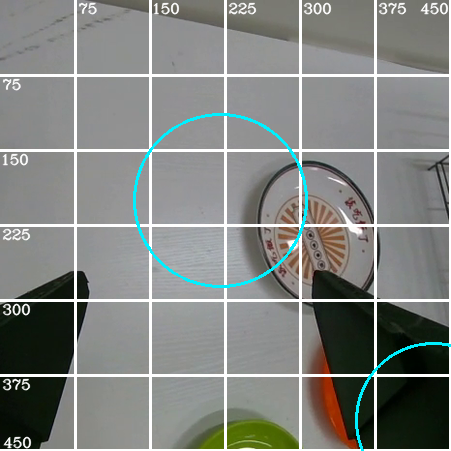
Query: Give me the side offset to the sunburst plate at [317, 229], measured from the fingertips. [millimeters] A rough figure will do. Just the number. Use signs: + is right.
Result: +136
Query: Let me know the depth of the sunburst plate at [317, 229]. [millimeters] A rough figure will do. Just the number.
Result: 461
